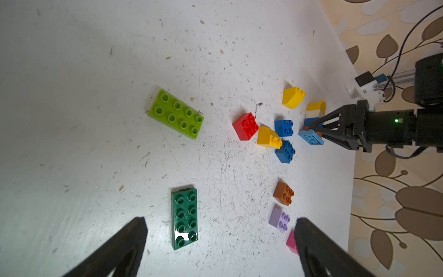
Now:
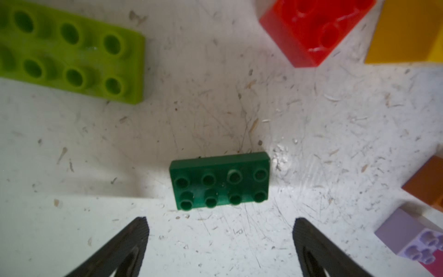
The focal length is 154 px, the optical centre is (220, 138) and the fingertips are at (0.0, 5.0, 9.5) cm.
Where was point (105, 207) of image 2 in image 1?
[151, 194]
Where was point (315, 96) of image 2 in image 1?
[245, 151]
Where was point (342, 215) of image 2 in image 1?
[256, 210]
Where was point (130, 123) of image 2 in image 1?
[184, 147]
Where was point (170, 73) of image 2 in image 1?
[205, 132]
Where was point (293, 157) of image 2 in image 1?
[239, 175]
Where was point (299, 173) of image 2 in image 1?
[241, 183]
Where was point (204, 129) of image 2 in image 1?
[211, 156]
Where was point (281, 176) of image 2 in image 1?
[235, 184]
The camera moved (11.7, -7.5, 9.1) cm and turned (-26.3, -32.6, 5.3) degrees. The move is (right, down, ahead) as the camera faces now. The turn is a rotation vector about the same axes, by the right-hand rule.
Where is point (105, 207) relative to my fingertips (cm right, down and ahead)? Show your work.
Match in image 1: (151, 194)
Lens distortion: small
With the camera's turn undone = (151, 194) rotated by (26.3, 32.6, -5.3) degrees = (247, 119)
Shift in x = 247 - 105 = 142 px
Pixels from centre = 247 - 220 = 27 px
Depth = (focal length · move right - pixels from centre · move ahead) / shift = (154 · 11.7 - 27 · 9.1) / 142 = (1801.8 - 245.7) / 142 = 1556.1 / 142 = 11.0 cm
Right of the camera ≈ -8.2 cm
Down from the camera ≈ 4.5 cm
From the fingertips = (right, down, depth) - fingertips = (-8.2, 4.5, 11.0) - (0.0, 5.0, 9.5) = (-8.2, -0.5, 1.5) cm
Would closing now pinch that exact spot? no
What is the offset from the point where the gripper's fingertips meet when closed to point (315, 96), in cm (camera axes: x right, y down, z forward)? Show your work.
Match in image 1: (245, 151)
Lens distortion: small
With the camera's turn undone = (245, 151) rotated by (26.3, 32.6, -5.3) degrees = (366, 57)
Shift in x = 366 - 315 = 51 px
Pixels from centre = 366 - 220 = 146 px
Depth = (focal length · move right - pixels from centre · move ahead) / shift = (154 · 11.7 - 146 · 9.1) / 51 = (1801.8 - 1328.6) / 51 = 473.2 / 51 = 9.3 cm
Right of the camera ≈ 5.7 cm
Down from the camera ≈ -2.3 cm
From the fingertips = (right, down, depth) - fingertips = (5.7, -2.3, 9.3) - (0.0, 5.0, 9.5) = (5.7, -7.3, -0.2) cm
Would closing now pinch that exact spot? no
